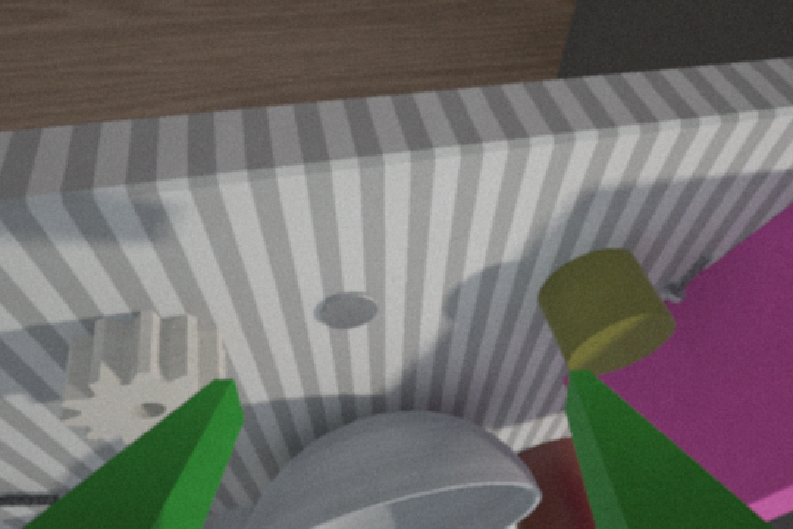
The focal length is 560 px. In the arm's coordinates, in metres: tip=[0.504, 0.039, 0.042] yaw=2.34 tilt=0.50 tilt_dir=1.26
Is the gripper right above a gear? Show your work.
Gear: at (137, 373)
Spot straight below the gripper: (361, 224)
Error right in the picture ≈ -0.070 m
Error up in the picture ≈ -0.018 m
Picture right, in the arm's axes = (cos(yaw), sin(yaw)) = (cos(2.34), sin(2.34)) = (-0.696, 0.718)
Picture up, in the arm's axes = (-sin(yaw), cos(yaw)) = (-0.718, -0.696)
Move = error right × picture right + error up × picture up = -0.070 × (-0.696, 0.718) + (-0.018) × (-0.718, -0.696) = (0.062, -0.038) m
Target = tip + move = (0.504, 0.039) + (0.062, -0.038) = (0.566, 0.001) m
Length of the move = √(0.062² + (-0.038)²) = 0.073 m
Lined up (within 0.02 m)? 0.073 ≥ 0.02, so no
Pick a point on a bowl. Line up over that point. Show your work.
Bowl: at (397, 472)
Spot straight below the gripper: (361, 224)
Error right in the picture ≈ -0.007 m, after correcting for the viewing angle (in raw pixels, the point is right of the landing spot)
Error up in the picture ≈ -0.098 m
Picture right, in the arm's axes = (cos(yaw), sin(yaw)) = (cos(2.34), sin(2.34)) = (-0.696, 0.718)
Picture up, in the arm's axes = (-sin(yaw), cos(yaw)) = (-0.718, -0.696)
Move = error right × picture right + error up × picture up = -0.007 × (-0.696, 0.718) + (-0.098) × (-0.718, -0.696) = (0.075, 0.063) m
Target = tip + move = (0.504, 0.039) + (0.075, 0.063) = (0.579, 0.102) m
Length of the move = √(0.075² + 0.063²) = 0.098 m
Lined up before moving (within 0.02 m)? 0.098 ≥ 0.02, so no
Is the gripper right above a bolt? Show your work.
Bolt: at (677, 287)
Spot straight below the gripper: (361, 224)
Error right in the picture ≈ 0.128 m
Error up in the picture ≈ -0.075 m
Picture right, in the arm's axes = (cos(yaw), sin(yaw)) = (cos(2.34), sin(2.34)) = (-0.696, 0.718)
Picture up, in the arm's axes = (-sin(yaw), cos(yaw)) = (-0.718, -0.696)
Move = error right × picture right + error up × picture up = 0.128 × (-0.696, 0.718) + (-0.075) × (-0.718, -0.696) = (-0.035, 0.144) m
Target = tip + move = (0.504, 0.039) + (-0.035, 0.144) = (0.469, 0.183) m
Length of the move = √((-0.035)² + 0.144²) = 0.148 m
Lined up (within 0.02 m)? 0.148 ≥ 0.02, so no
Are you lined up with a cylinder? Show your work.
Cylinder: at (604, 312)
Spot straight below the gripper: (361, 224)
Error right in the picture ≈ 0.076 m
Error up in the picture ≈ -0.043 m
Picture right, in the arm's axes = (cos(yaw), sin(yaw)) = (cos(2.34), sin(2.34)) = (-0.696, 0.718)
Picture up, in the arm's axes = (-sin(yaw), cos(yaw)) = (-0.718, -0.696)
Move = error right × picture right + error up × picture up = 0.076 × (-0.696, 0.718) + (-0.043) × (-0.718, -0.696) = (-0.022, 0.084) m
Target = tip + move = (0.504, 0.039) + (-0.022, 0.084) = (0.482, 0.123) m
Length of the move = √((-0.022)² + 0.084²) = 0.087 m
Lined up (within 0.02 m)? 0.087 ≥ 0.02, so no
